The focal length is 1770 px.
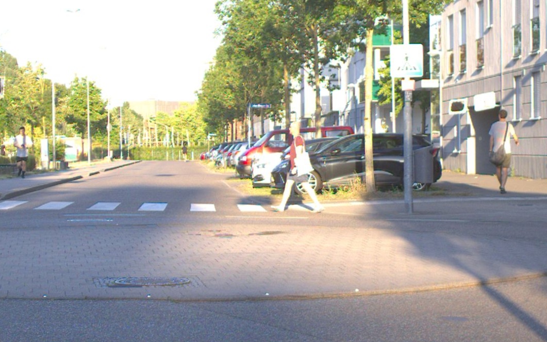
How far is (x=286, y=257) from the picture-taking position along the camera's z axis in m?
21.5

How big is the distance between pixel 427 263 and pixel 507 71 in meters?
38.2

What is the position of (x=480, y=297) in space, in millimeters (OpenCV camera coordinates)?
(2033, 1234, 17451)

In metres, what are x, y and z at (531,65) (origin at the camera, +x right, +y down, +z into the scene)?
(7.83, -3.18, 54.10)

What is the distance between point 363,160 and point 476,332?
28.7 metres

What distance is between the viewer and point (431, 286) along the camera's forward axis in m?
18.2

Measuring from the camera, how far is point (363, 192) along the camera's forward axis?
39.6m

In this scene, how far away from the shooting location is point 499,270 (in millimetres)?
20018

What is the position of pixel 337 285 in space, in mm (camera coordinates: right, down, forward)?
(666, 1181, 18358)

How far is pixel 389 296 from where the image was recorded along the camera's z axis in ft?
57.7

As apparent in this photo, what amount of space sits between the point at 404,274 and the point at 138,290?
3.43m

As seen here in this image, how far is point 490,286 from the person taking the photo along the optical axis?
18.4 meters

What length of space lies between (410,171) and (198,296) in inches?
1053

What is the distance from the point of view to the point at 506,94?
56.8 m

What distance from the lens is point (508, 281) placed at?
18.6 m

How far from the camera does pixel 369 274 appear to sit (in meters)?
19.6

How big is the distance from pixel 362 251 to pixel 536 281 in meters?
4.01
